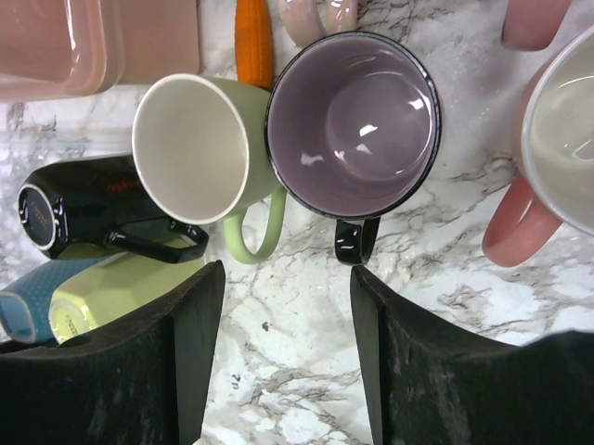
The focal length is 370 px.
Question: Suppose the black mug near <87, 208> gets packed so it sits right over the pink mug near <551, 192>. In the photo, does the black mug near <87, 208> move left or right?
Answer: Right.

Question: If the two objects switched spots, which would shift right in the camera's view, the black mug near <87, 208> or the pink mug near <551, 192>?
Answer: The black mug.

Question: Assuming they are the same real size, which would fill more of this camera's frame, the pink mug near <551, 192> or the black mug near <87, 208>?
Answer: The pink mug.

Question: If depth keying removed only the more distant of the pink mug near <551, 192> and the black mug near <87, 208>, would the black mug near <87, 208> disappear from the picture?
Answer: Yes.

